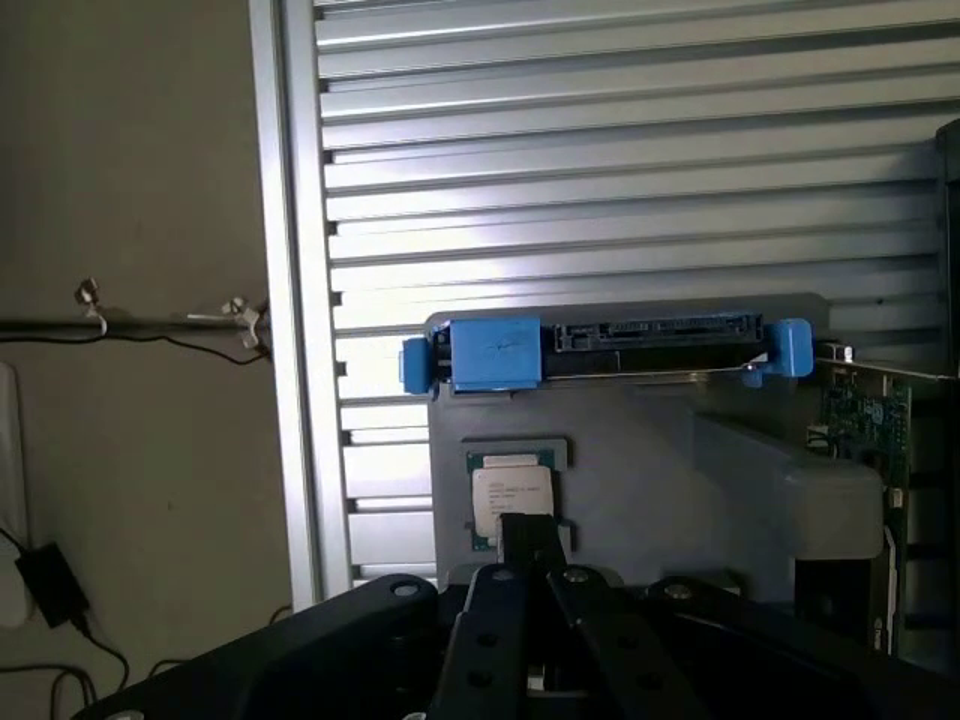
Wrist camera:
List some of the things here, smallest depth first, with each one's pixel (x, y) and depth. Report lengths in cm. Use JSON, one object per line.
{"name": "green circuit board", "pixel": [866, 420], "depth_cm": 25.5}
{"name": "black power adapter", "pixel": [45, 572], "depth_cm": 123.7}

